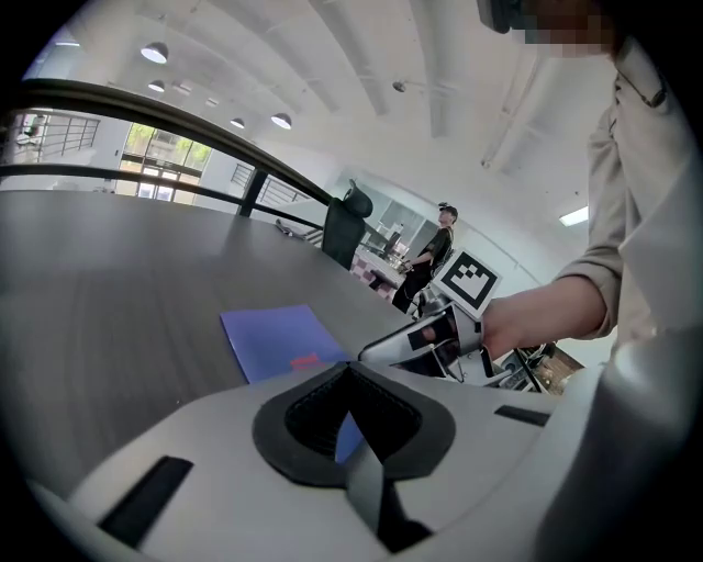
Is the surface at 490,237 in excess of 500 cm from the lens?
No.
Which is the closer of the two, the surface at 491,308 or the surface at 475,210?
The surface at 491,308.
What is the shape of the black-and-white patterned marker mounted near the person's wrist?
The marker is square.
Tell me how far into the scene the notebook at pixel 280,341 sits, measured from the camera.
21.2 cm.
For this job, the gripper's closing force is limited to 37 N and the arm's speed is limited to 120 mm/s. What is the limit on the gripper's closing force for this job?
The gripper's closing force is limited to 37 N.
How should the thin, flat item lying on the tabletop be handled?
Grip gently by an edge; avoid creasing.
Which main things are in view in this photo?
Table, flat blue-purple item, grippers, patterned marker, chair, railing, people, ceiling lamps.
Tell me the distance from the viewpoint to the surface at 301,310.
29.8 cm.
